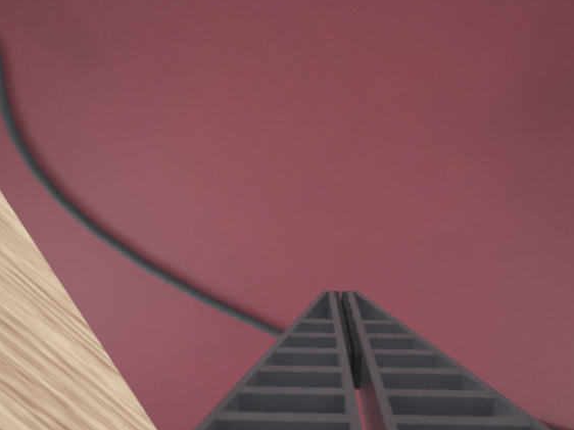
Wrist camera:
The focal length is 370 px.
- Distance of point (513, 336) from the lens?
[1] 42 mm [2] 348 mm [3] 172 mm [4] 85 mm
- 3
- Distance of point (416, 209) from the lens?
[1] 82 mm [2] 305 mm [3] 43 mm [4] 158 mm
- 4
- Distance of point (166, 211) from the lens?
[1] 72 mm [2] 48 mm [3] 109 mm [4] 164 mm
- 4
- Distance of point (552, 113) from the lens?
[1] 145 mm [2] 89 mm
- 1
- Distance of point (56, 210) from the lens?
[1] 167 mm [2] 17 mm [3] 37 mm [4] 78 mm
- 1
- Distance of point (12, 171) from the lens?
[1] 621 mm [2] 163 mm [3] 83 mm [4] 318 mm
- 2
